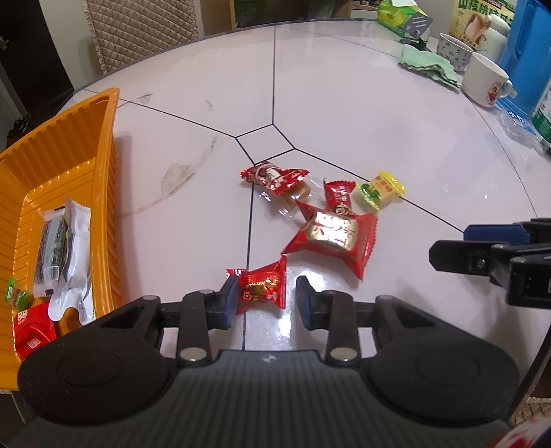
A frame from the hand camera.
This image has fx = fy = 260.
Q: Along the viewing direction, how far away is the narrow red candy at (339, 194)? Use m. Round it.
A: I'd say 0.19m.
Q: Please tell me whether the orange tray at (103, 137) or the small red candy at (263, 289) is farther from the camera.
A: The more distant is the orange tray.
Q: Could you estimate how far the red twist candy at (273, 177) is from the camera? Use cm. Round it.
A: Estimated at 19cm.
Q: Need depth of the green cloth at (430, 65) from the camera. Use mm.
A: 330mm, roughly.
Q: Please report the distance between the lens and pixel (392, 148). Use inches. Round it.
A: Roughly 10in.
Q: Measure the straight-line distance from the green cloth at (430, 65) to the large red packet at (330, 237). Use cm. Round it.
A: They're about 41cm apart.
